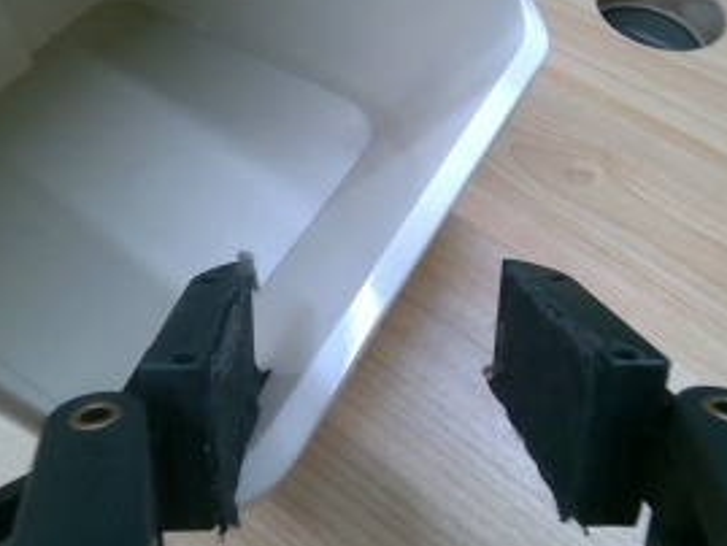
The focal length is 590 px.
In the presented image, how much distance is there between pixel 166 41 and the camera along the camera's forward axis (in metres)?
0.209

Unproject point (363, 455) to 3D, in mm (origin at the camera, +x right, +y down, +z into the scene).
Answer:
(0, 45, 147)

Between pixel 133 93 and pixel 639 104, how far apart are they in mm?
178

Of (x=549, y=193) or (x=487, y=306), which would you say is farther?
(x=549, y=193)

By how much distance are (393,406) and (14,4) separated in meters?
0.179

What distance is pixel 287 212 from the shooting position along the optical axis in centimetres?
17.9

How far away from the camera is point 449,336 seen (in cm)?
16.4

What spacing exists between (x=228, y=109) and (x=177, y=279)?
0.066 m

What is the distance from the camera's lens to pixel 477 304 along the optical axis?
6.68 inches

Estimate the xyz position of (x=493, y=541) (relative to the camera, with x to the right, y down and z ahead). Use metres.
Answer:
(0.030, 0.063, 0.139)

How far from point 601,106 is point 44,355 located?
19.6cm

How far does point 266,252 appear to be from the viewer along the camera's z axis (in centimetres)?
17.2

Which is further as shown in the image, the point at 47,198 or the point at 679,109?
the point at 679,109

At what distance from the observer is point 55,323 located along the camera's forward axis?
0.512 feet

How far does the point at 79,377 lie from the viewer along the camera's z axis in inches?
5.71

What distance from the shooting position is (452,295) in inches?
6.71

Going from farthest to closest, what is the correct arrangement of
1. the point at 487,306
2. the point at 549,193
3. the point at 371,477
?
the point at 549,193 > the point at 487,306 > the point at 371,477

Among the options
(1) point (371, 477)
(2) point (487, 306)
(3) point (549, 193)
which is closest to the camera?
(1) point (371, 477)

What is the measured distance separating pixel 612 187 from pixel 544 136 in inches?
1.11

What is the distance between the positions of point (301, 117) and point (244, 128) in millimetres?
19

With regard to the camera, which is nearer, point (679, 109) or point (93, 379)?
point (93, 379)

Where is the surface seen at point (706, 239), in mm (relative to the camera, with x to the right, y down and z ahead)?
(105, -10, 186)

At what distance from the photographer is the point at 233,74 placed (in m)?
0.204
